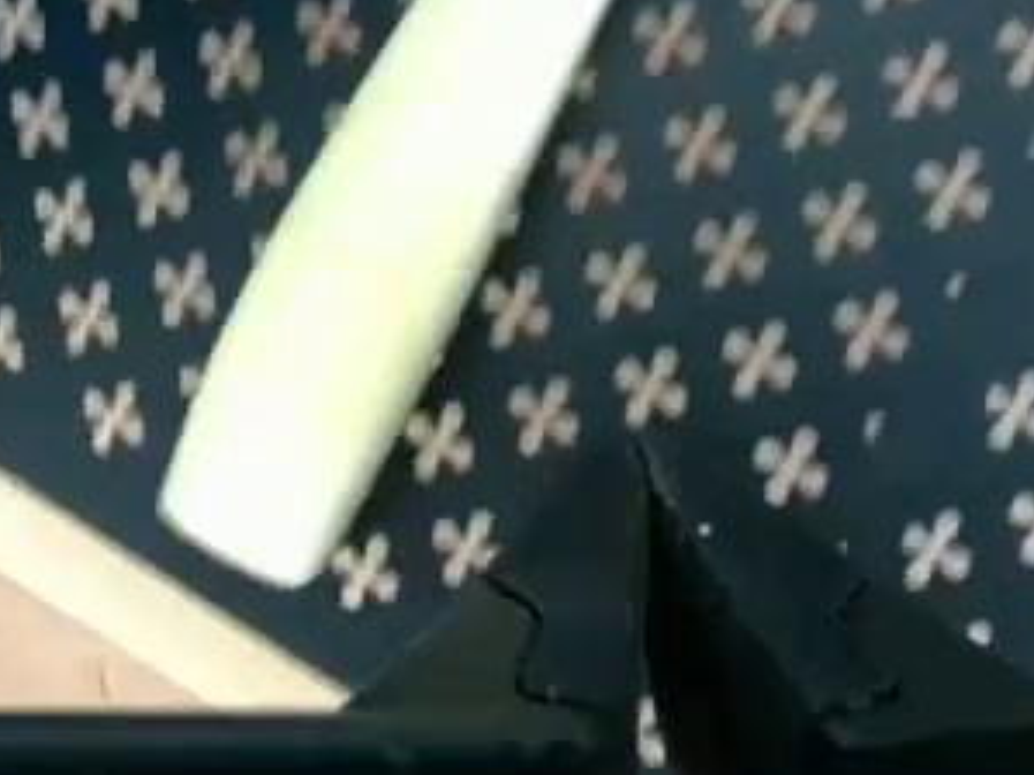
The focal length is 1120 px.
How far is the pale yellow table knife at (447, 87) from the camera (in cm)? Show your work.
Physical span ~ 1.8 cm
Endpoints: (380, 53), (543, 137)
Span in pixels = sqrt((543 - 380)**2 + (137 - 53)**2) = 183 px
Distance from the camera = focal length * physical span / span in pixels = 1120 * 1.8 / 183 = 11.0 cm
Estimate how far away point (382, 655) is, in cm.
11.7
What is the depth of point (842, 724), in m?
0.06
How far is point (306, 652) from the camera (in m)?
0.12
